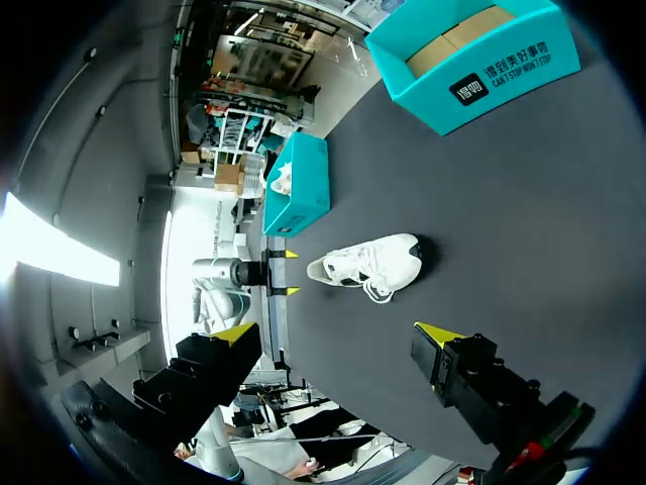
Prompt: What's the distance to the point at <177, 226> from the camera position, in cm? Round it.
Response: 392

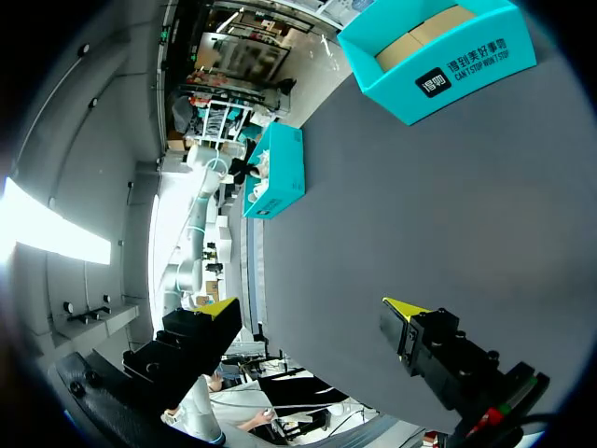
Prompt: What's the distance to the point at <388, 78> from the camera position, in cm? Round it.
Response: 22

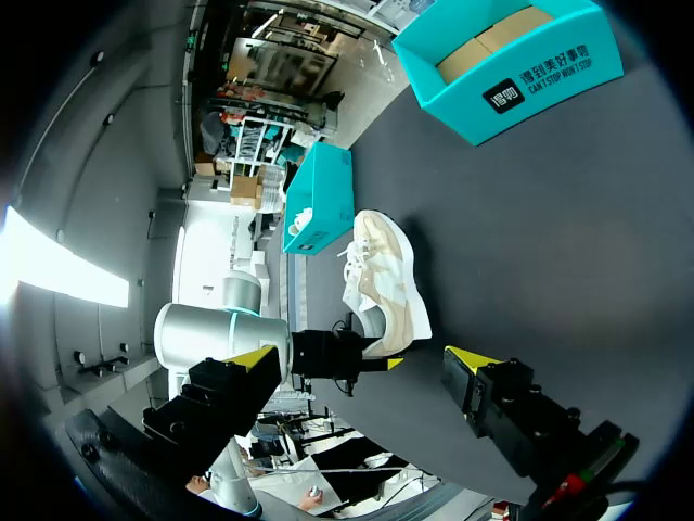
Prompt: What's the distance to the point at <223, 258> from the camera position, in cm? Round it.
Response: 423

